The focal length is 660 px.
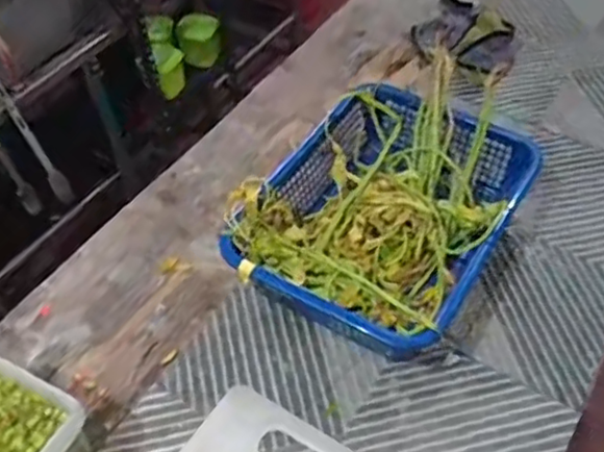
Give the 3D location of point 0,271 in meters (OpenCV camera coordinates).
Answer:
(-0.698, 0.109, 1.603)

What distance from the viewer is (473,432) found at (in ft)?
2.128

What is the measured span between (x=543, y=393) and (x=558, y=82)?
0.528 metres

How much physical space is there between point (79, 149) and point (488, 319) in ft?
4.531

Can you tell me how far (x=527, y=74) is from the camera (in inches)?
40.02

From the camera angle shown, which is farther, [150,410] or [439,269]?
[439,269]

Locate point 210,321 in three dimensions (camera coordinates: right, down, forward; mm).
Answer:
(-100, 107, 743)

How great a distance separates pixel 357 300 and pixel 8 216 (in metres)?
1.074

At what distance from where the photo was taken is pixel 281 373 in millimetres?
697

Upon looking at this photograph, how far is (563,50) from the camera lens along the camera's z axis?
1043mm

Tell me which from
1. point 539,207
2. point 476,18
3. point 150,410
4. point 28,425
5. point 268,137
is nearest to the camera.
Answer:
point 28,425

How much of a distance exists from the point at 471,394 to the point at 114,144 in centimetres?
142.2

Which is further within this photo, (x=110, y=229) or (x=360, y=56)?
(x=360, y=56)

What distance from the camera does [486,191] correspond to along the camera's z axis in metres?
0.846

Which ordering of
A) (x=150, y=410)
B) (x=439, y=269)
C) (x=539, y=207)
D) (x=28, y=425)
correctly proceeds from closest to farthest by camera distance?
(x=28, y=425), (x=150, y=410), (x=439, y=269), (x=539, y=207)

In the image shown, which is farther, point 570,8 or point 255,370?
point 570,8

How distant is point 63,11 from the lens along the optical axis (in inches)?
64.81

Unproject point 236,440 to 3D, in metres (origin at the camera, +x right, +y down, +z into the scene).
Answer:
(-0.064, 0.211, 0.648)

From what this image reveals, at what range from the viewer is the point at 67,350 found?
729 millimetres

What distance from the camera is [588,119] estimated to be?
0.932 m

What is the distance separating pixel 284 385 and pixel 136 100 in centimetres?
135.1

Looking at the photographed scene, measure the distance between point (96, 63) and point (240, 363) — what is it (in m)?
1.269

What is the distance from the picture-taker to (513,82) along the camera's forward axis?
3.288 feet
